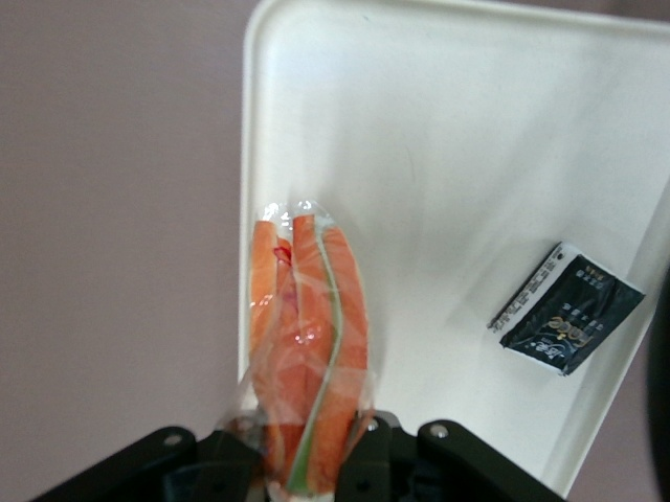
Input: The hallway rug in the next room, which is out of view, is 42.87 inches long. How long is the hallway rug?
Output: The hallway rug is 42.87 inches long.
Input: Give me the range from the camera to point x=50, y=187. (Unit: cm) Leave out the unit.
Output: 24.0
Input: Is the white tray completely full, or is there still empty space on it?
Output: There is still plenty of empty space on the tray.
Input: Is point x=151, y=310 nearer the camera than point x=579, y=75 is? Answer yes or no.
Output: No
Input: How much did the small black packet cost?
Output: I can't tell the packet's price from the photo.
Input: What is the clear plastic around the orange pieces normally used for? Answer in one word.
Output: Packaging
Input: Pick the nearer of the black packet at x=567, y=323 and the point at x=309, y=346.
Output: point at x=309, y=346
